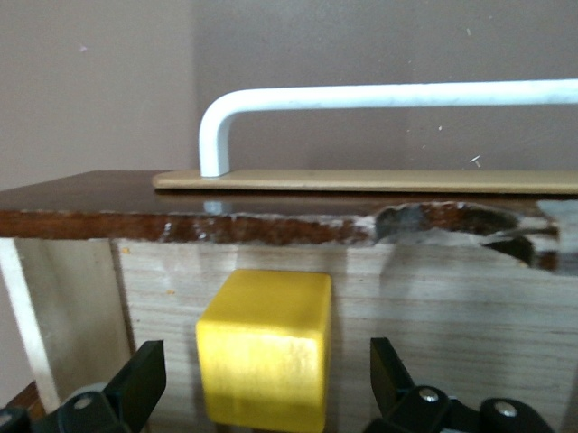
Question: In top-left-origin pixel coordinates, would checking whether the y of the white handle at (x=361, y=100) exceeds the y of the yellow block at (x=264, y=362) return true?
Answer: no

Question: Suppose this picture is shown in an ordinary, unmirrored preview. Does the white handle at (x=361, y=100) appear on the left or right side of the yellow block at (x=264, y=362)?
Answer: right

Question: To push the yellow block at (x=264, y=362) toward the white handle at (x=361, y=100), which side of the yellow block at (x=264, y=362) does my hand go on, left or right, from the camera's view?
Answer: left

